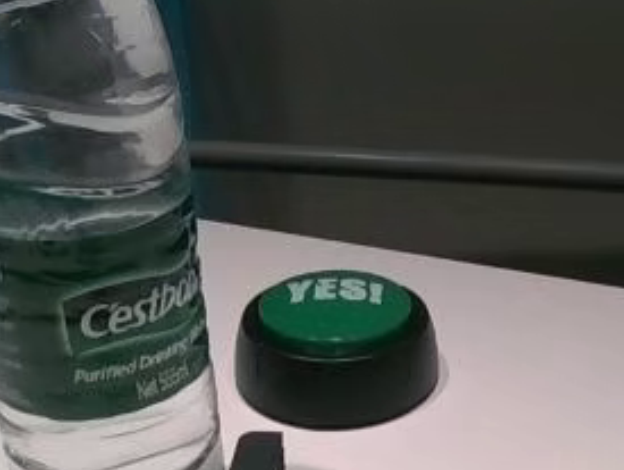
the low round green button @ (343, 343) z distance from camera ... 34.3cm
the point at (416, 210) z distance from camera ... 85.1cm
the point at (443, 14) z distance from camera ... 73.9cm
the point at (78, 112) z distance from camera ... 21.0cm
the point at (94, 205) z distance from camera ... 21.8cm
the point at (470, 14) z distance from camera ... 73.0cm
